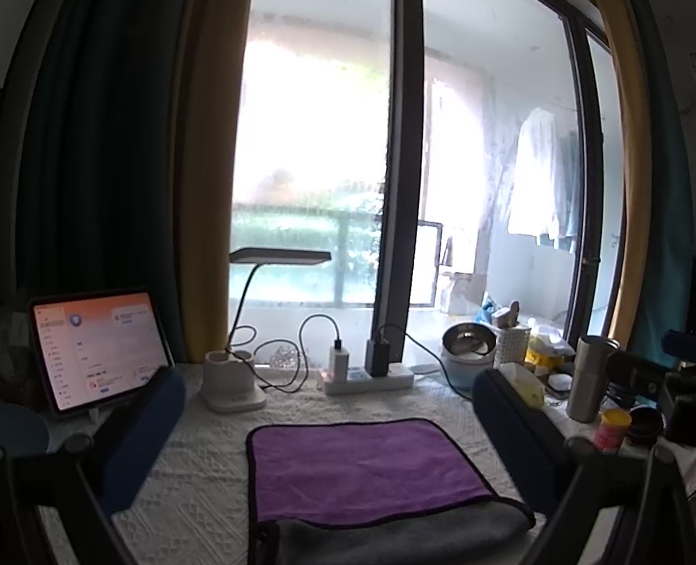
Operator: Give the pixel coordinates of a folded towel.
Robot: (368,469)
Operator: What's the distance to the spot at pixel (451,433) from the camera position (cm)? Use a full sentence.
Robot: Along the camera's viewing axis, the spot at pixel (451,433) is 50.2 cm out.
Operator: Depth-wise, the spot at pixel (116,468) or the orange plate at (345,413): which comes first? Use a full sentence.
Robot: There isn't an orange plate in this view.
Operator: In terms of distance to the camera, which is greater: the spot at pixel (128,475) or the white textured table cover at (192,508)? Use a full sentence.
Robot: Of the spot at pixel (128,475) and the white textured table cover at (192,508), the camera is farther from the white textured table cover at (192,508).
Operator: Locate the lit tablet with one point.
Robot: (99,349)
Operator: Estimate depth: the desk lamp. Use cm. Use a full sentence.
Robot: The camera is separated from the desk lamp by 55.3 cm.
